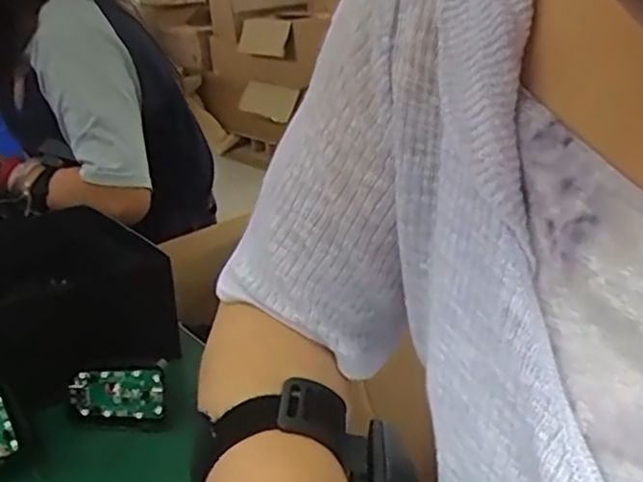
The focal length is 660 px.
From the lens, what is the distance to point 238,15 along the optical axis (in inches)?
105.80

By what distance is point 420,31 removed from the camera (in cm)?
23.4

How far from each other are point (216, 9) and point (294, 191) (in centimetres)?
263.6

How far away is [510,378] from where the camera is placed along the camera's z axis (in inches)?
7.66

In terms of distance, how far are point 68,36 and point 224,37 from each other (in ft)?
6.567

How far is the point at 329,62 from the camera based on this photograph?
28.7 centimetres

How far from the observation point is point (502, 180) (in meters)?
0.201

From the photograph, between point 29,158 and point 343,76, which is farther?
point 29,158

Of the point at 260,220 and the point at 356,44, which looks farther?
the point at 260,220

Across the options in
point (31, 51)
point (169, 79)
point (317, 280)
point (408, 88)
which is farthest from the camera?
point (169, 79)

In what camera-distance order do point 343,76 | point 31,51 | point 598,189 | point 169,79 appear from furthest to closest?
1. point 169,79
2. point 31,51
3. point 343,76
4. point 598,189

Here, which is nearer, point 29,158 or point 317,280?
point 317,280

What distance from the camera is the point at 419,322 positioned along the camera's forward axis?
287mm

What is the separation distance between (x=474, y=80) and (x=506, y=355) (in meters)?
0.085

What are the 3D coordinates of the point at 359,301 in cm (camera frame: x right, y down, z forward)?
(1.8, 2.8, 31.3)

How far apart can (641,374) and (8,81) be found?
95.1 cm

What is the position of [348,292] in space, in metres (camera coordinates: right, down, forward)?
(0.013, 0.024, 0.309)

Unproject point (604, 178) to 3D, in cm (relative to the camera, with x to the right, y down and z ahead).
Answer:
(7.8, -1.7, 18.3)

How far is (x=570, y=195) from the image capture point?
191 millimetres

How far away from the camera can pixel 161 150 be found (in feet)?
3.093

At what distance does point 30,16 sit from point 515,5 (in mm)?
949

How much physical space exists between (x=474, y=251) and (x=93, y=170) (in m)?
0.731

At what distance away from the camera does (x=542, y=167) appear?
196 mm
